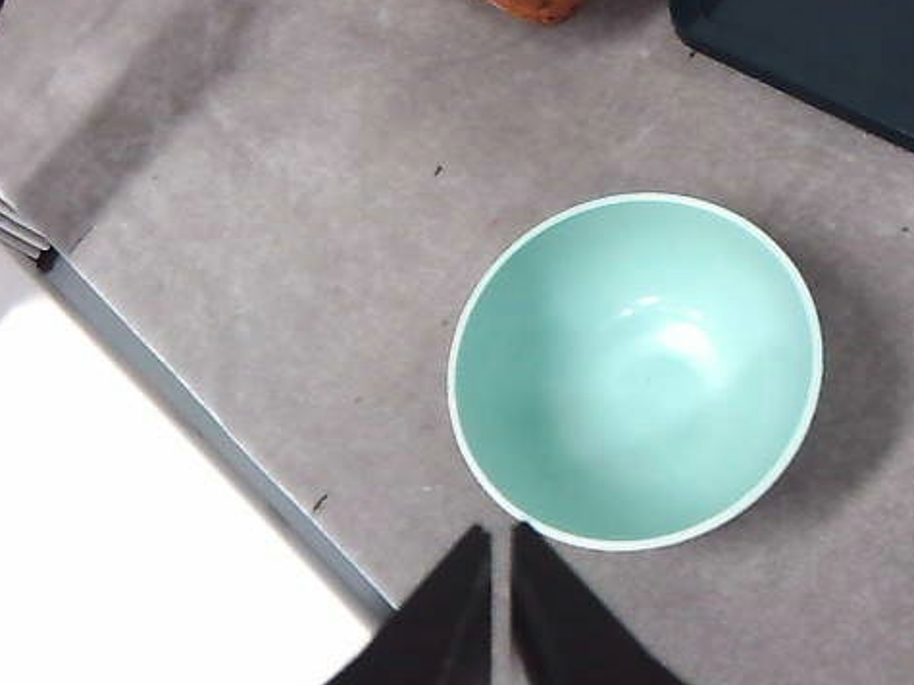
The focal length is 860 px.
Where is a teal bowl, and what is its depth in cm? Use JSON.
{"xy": [637, 364], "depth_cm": 33.1}
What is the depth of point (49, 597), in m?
0.392
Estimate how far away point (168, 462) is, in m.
0.396
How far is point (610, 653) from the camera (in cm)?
8.5
